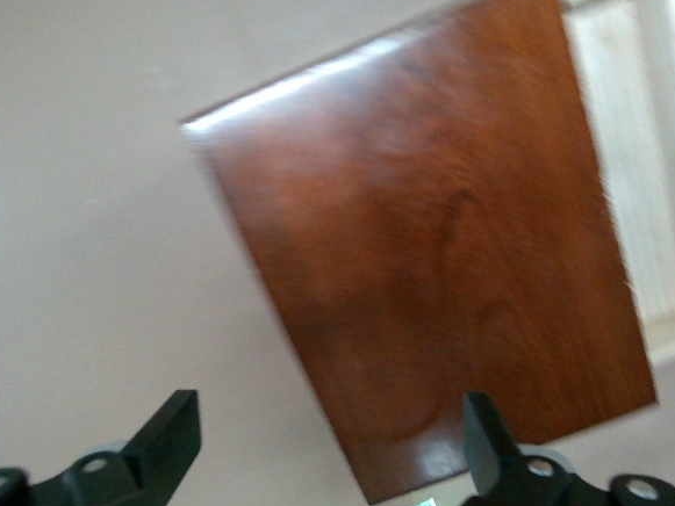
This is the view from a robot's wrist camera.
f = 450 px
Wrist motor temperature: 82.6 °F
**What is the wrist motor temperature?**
82.6 °F

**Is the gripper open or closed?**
The gripper is open.

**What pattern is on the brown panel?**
Wood grain

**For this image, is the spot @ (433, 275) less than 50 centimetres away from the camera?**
yes

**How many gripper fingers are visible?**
Two

